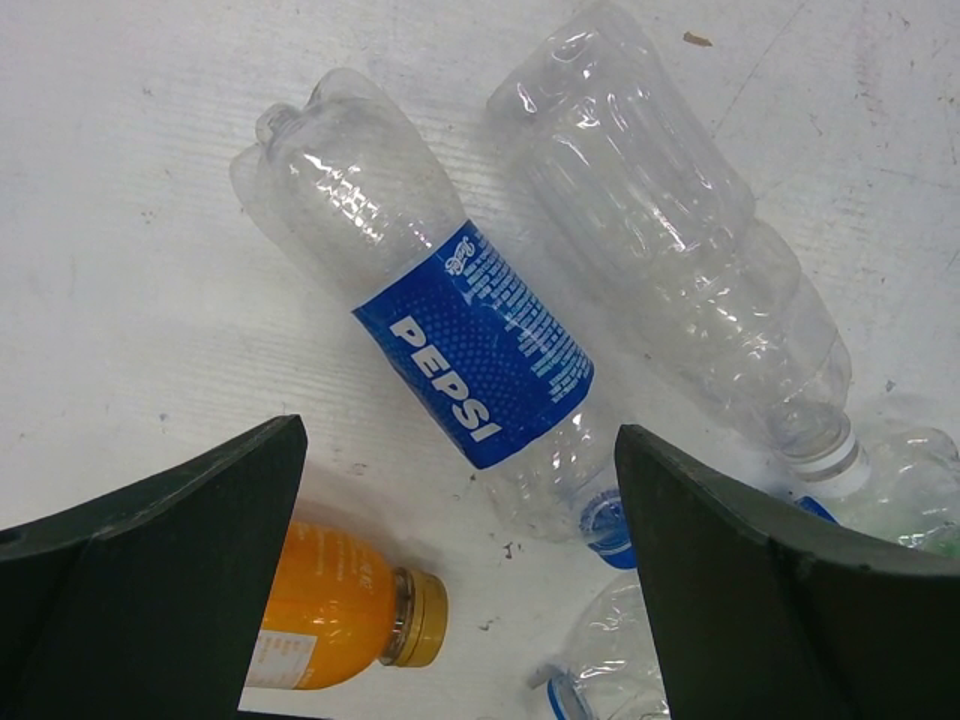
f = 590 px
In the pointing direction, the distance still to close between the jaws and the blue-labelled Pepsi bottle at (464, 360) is 5 centimeters.
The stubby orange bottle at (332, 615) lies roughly 12 centimeters from the fingertips.
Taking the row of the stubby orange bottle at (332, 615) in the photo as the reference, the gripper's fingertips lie above it.
